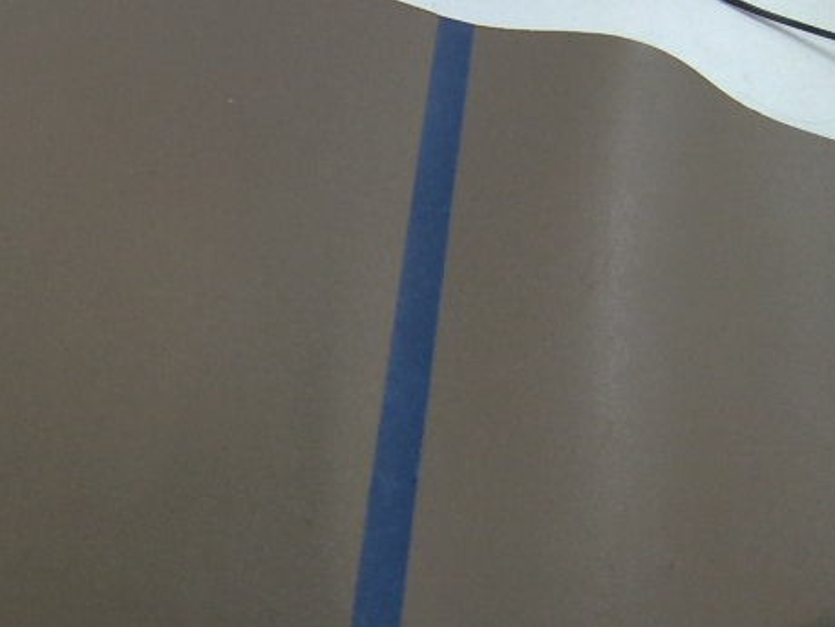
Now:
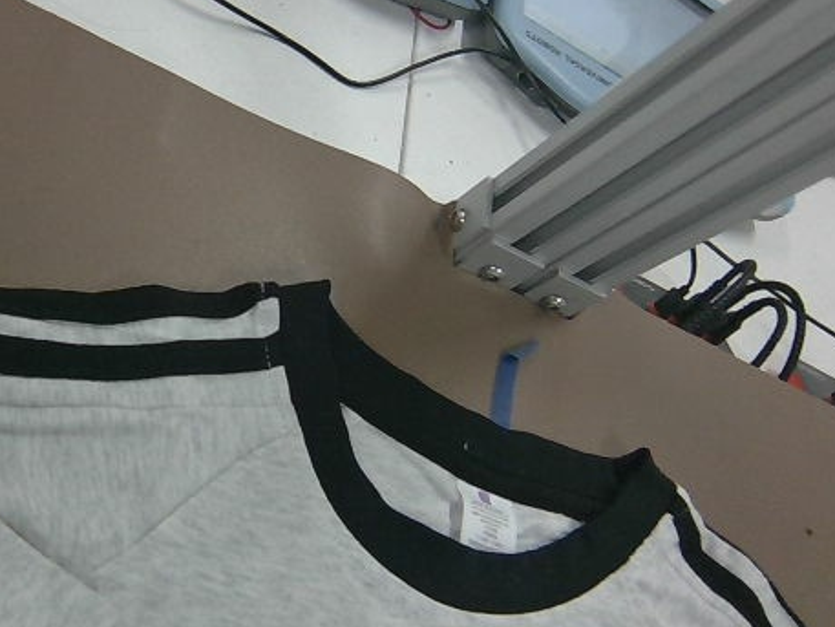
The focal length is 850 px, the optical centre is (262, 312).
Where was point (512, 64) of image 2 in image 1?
out of view
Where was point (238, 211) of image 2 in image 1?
out of view
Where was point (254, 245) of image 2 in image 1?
out of view
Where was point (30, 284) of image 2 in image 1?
out of view
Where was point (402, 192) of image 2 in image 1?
out of view
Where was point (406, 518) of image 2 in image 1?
out of view
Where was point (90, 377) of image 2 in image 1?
out of view
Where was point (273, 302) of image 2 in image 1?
out of view
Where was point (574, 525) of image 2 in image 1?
out of view
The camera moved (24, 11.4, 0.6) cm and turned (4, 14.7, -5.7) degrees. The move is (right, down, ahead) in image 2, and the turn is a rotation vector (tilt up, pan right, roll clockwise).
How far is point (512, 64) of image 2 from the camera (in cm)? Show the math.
Match in image 1: out of view, so can't triangulate
Depth by eye ≈ 59.7 cm
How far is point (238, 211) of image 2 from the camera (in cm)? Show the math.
Match in image 1: out of view, so can't triangulate
Depth by eye ≈ 31.0 cm
